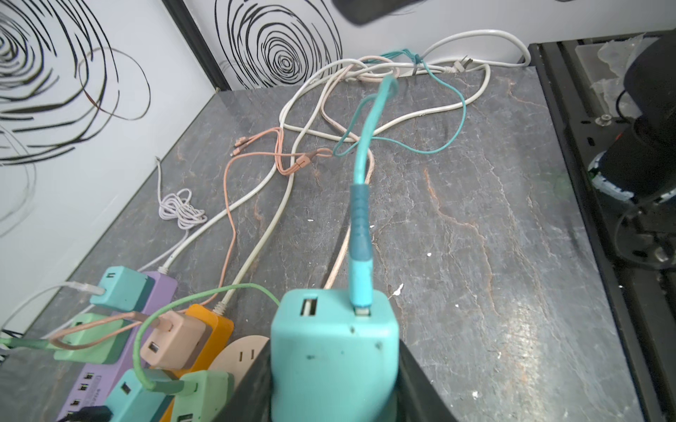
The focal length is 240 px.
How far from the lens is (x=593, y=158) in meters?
0.285

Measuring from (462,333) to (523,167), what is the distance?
222 millimetres

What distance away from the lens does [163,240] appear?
385mm

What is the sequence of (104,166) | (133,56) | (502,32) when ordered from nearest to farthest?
(502,32) < (104,166) < (133,56)

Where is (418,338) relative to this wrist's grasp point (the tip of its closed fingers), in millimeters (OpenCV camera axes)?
(84, 66, 142)

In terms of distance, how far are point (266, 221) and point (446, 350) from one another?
27.4 centimetres

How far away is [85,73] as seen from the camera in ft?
1.375

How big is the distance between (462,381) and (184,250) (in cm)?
38.9

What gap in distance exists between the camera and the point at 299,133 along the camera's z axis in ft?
1.496

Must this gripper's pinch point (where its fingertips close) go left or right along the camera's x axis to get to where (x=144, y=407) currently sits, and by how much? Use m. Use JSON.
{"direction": "left", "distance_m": 0.165}

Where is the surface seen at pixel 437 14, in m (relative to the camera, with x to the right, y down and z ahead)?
(0.189, -0.347, 0.437)

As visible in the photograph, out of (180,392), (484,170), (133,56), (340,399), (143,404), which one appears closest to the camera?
(340,399)

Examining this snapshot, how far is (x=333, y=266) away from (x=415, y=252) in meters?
0.102

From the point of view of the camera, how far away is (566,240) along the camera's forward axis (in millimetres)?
255

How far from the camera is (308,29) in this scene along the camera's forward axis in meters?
0.519

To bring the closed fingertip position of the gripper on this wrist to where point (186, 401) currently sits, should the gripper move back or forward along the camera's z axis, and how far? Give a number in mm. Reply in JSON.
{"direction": "forward", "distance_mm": 90}

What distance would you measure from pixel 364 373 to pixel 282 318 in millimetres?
30

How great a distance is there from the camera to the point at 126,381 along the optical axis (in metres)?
0.202

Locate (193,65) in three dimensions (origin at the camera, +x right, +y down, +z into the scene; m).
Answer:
(-0.363, -0.356, 0.601)

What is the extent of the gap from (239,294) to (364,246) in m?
0.280

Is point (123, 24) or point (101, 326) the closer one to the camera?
point (101, 326)

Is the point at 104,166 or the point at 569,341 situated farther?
the point at 104,166

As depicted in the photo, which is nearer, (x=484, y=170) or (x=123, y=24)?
(x=484, y=170)

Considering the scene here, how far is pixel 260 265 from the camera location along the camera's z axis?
1.052 ft

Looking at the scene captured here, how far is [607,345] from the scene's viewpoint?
20.3 centimetres

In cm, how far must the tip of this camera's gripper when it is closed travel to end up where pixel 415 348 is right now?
17.6

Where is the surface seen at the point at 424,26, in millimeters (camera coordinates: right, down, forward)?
(171, -340, 456)
